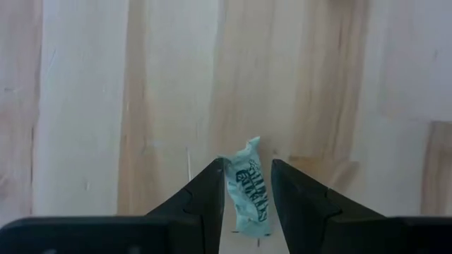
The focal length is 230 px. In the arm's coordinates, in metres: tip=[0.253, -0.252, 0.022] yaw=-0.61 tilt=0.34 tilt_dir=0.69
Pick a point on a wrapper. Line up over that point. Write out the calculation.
Wrapper: at (248, 190)
Going straight down, the gripper lands at: (247, 166)
Gap right in the picture ≈ 0.001 m
Gap up in the picture ≈ -0.012 m
Picture right, in the arm's axes = (cos(yaw), sin(yaw)) = (cos(-0.61), sin(-0.61)) = (0.820, -0.573)
Picture up, in the arm's axes = (-sin(yaw), cos(yaw)) = (0.573, 0.820)
Move = gap right × picture right + gap up × picture up = 0.001 × (0.820, -0.573) + (-0.012) × (0.573, 0.820) = (-0.006, -0.010) m
New position = tip + move = (0.253, -0.252) + (-0.006, -0.010) = (0.247, -0.262) m
Distance to move = √((-0.006)² + (-0.010)²) = 0.012 m
Lined up before the move (within 0.02 m)? 0.012 < 0.02, so yes
